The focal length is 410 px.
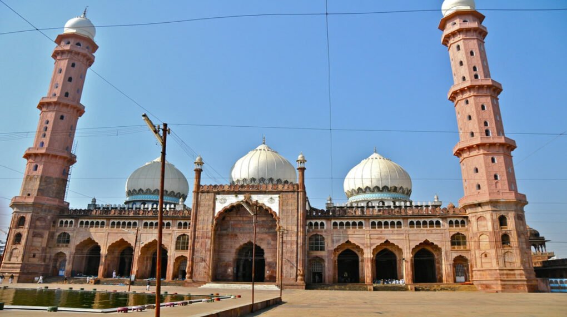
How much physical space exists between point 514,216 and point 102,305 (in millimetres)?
29372

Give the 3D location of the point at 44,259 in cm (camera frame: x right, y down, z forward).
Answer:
(-2217, 940, 3844)

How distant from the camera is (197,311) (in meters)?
13.0

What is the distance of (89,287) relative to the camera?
3038cm

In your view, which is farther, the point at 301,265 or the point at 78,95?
the point at 78,95

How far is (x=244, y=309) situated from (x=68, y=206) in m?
32.9

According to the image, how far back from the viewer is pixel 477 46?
121ft

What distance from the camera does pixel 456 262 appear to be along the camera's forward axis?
35281 millimetres

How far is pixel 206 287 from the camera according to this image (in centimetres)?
3403

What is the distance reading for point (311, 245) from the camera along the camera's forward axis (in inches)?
1463

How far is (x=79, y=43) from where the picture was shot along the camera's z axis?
43.0m

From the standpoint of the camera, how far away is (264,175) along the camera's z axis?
4184 centimetres

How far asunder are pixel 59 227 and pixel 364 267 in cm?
2912

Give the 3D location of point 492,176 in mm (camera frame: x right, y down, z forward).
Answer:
(16741, 1449, 33281)

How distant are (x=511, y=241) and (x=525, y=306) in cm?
1478

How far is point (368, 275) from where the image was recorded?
35562 millimetres

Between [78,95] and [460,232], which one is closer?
[460,232]

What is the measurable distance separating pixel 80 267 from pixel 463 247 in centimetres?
3536

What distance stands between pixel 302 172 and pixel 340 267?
11.4 m

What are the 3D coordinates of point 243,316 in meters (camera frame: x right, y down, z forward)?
(-1.43, 5.60, 14.70)
